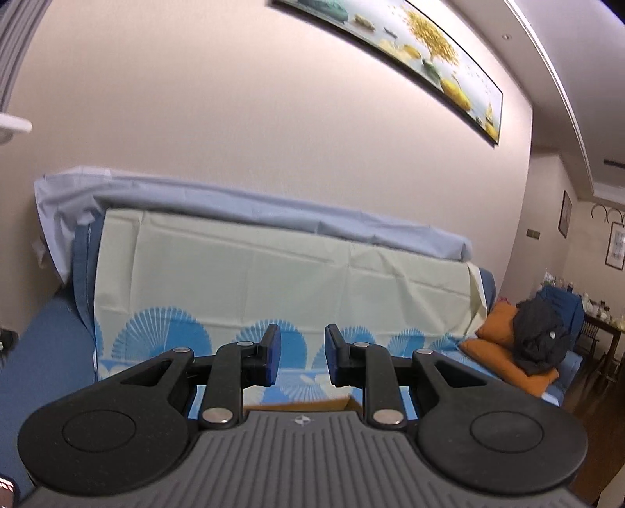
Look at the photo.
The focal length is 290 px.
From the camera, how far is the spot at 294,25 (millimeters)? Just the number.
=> 773
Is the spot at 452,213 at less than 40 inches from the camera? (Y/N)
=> N
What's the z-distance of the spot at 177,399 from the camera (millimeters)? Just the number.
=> 69
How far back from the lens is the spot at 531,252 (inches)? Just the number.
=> 102
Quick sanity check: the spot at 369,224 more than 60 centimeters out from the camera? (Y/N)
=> Y
